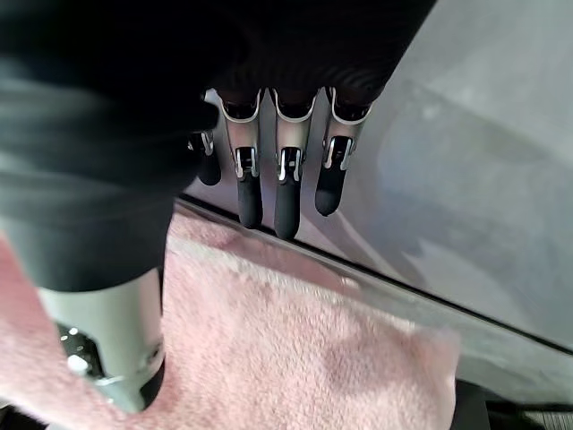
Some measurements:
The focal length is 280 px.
camera proximity the spot at (115,401) vs the spot at (37,234): the spot at (37,234)
the spot at (273,58) range from camera: 7 cm
line length the spot at (273,58) to the spot at (429,199): 14 cm
